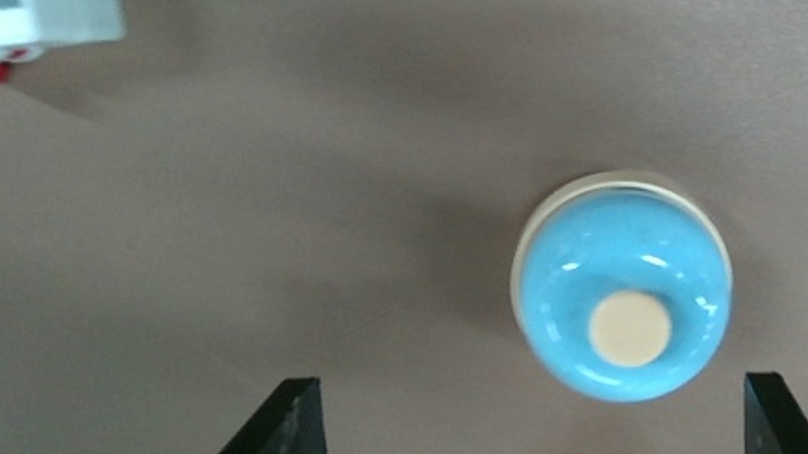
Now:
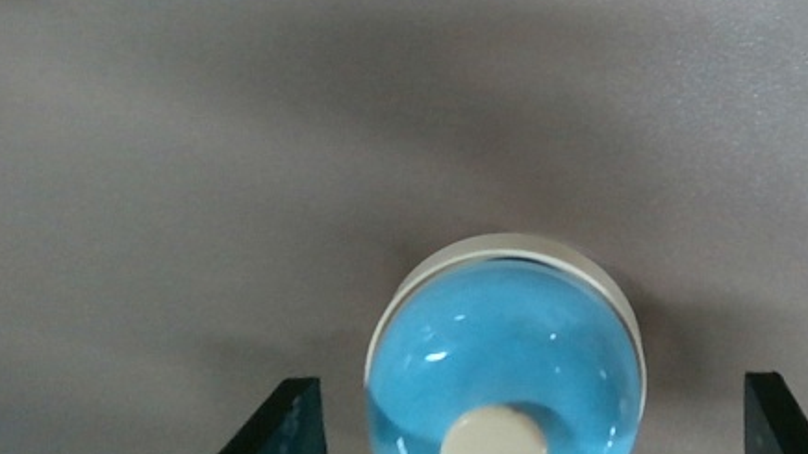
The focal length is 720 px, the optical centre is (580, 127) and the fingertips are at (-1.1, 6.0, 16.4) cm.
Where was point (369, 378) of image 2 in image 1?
[519, 285]
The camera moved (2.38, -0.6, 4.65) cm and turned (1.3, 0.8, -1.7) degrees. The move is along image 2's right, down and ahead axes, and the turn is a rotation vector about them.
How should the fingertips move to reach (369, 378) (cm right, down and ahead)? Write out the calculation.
Same point in image 1: (519, 285)
Lens distortion: small
Without the rotation = (519, 285) rotated by (-1.3, -0.8, 1.7) degrees = (504, 300)
Disparity in x = 504 - 369 = 135 px
Pixels from centre = 504 - 580 = -76 px
Depth = (focal length * move right - pixels from centre * move ahead) / disparity = (720 * 2.38 - (-76) * 4.65) / 135 = (1713.6 - (-353.4)) / 135 = 2067 / 135 = 15.3 cm
Right of the camera = (x - centre x) * depth / focal length = (369 - 580) * 15.3 / 720 = -4.5 cm
Down from the camera = (y - centre y) * depth / focal length = (378 - 127) * 15.3 / 720 = 5.3 cm
From the fingertips = (right, down, depth) - fingertips = (-4.5, 5.3, 15.3) - (-1.1, 6.0, 16.4) = (-3.4, -0.7, -1.1) cm
Between the fingers? maybe
